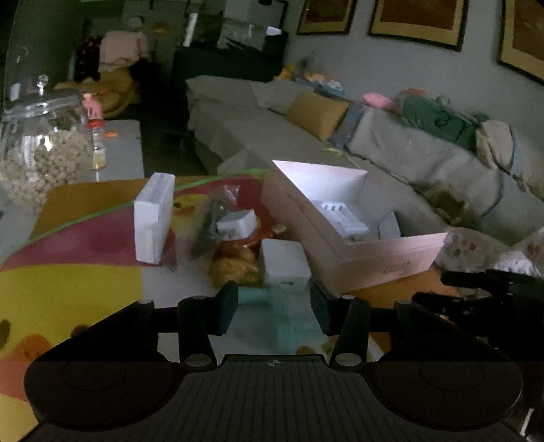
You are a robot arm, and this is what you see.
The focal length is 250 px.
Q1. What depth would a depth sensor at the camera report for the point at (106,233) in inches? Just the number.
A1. 9.5

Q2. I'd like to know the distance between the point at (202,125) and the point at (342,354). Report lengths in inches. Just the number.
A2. 66.2

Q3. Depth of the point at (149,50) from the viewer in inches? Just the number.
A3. 72.9

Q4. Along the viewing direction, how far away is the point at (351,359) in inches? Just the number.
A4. 2.4

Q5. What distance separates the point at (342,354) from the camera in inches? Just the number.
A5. 2.5

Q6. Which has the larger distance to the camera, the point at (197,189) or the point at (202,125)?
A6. point at (202,125)

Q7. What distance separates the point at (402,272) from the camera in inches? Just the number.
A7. 11.3

